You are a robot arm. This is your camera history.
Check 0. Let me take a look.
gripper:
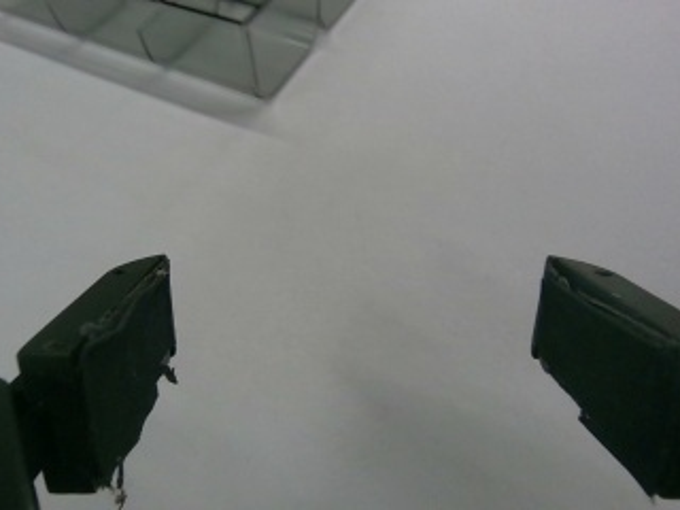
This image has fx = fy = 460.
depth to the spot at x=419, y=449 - 14 cm
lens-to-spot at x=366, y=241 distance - 18 cm
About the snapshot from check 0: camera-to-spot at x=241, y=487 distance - 14 cm
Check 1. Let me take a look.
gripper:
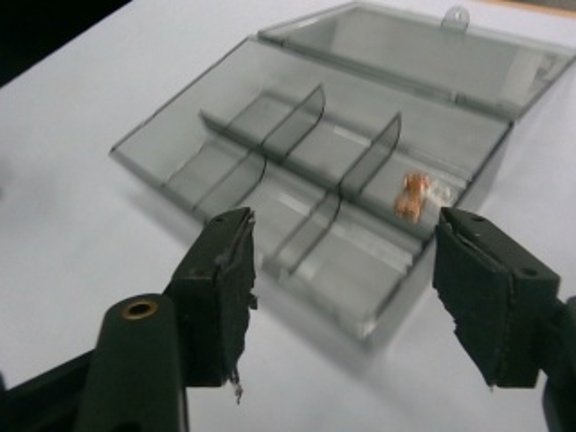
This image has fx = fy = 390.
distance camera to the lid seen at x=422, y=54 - 28 cm
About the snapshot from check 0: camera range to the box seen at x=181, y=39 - 24 cm
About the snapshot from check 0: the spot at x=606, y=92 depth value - 22 cm
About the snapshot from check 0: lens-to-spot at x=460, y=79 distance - 23 cm
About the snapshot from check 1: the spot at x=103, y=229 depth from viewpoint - 27 cm
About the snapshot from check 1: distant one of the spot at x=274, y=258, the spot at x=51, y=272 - The spot at x=51, y=272
